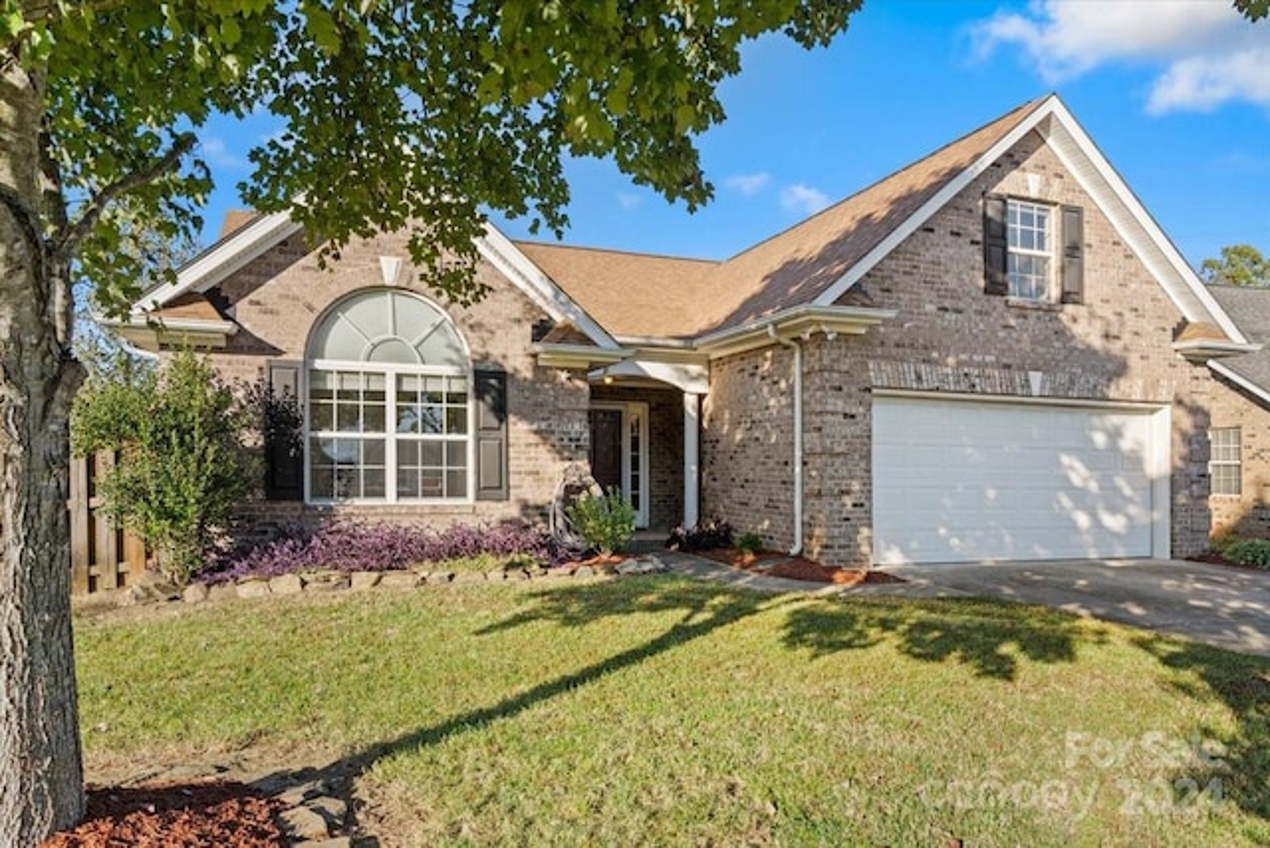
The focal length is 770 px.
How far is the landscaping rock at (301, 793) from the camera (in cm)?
378.1
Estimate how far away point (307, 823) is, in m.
3.359
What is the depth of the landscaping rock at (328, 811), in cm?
360.9
